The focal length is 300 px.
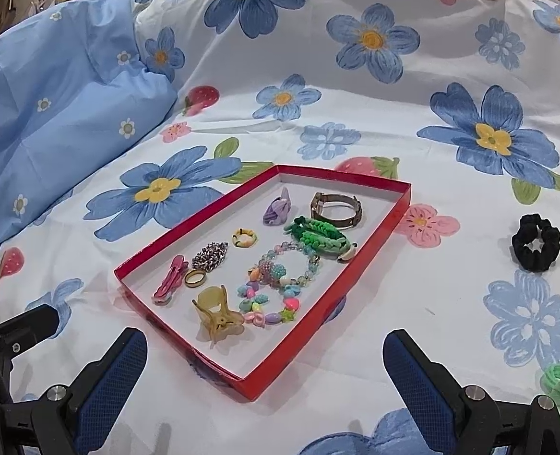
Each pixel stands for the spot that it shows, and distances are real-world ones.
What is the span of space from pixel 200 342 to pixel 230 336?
2.6cm

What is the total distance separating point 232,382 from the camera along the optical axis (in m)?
0.16

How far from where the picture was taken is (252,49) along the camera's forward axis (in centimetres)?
58.4

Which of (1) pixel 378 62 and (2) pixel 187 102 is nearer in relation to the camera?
(1) pixel 378 62

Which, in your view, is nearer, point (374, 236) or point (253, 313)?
point (253, 313)

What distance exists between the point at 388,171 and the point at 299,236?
0.18 metres

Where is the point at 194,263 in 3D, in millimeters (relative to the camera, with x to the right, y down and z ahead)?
(-94, 39, 312)

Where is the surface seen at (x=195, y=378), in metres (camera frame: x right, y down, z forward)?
(-0.059, 0.105, 0.181)

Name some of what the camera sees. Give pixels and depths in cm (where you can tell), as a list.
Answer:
- black scrunchie (537, 242)
- shallow red tray (372, 244): 25.8 cm
- bead bracelet (281, 275)
- watch (336, 209): 35.7 cm

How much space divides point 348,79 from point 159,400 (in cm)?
60.3

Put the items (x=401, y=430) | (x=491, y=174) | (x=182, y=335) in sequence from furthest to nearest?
(x=491, y=174)
(x=182, y=335)
(x=401, y=430)

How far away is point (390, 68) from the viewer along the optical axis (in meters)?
0.49

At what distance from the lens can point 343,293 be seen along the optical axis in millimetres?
234

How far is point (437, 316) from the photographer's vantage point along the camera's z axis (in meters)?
0.20

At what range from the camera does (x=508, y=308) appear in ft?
0.63

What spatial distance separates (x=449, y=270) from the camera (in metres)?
0.24

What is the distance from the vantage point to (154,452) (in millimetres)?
131

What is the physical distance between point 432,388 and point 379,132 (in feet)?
1.57
